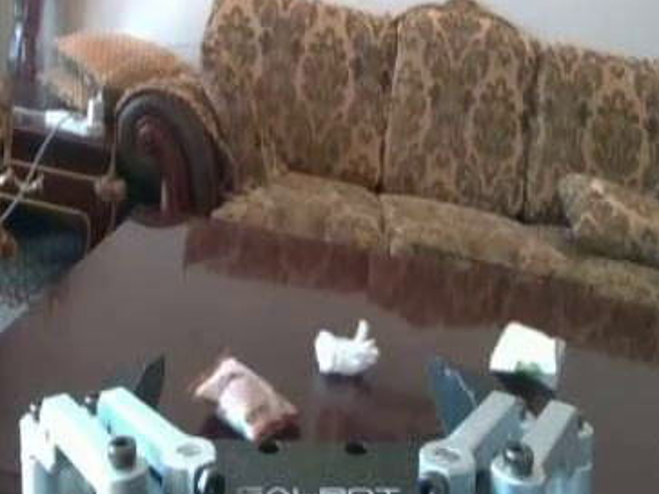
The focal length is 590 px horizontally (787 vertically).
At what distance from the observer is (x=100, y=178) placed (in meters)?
1.819

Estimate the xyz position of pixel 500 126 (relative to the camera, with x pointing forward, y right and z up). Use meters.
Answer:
(2.306, 0.640, 0.350)

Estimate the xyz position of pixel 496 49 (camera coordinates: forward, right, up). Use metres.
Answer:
(2.307, 0.634, 0.572)

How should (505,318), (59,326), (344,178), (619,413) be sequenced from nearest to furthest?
(59,326) < (619,413) < (505,318) < (344,178)

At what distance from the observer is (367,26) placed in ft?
7.583

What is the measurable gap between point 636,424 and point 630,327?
399 mm

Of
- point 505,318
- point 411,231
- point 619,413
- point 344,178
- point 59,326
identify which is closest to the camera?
point 59,326

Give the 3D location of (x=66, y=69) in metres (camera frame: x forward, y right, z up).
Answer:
(2.145, -1.011, 0.509)

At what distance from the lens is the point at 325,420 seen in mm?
733

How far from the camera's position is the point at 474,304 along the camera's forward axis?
1.184 meters

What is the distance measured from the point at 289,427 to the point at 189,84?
54.21 inches

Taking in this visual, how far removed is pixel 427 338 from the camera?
99.9cm

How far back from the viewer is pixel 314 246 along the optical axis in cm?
131.0

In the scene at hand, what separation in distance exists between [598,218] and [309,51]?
109.9cm

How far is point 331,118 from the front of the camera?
7.520 feet

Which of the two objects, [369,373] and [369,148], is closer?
[369,373]

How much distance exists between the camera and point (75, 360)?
72.2 cm

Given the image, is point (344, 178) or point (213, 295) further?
point (344, 178)

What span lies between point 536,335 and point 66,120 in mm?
1523

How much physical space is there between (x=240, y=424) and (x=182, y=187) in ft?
3.919

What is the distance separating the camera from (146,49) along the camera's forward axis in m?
2.277

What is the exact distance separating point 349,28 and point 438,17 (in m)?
0.352
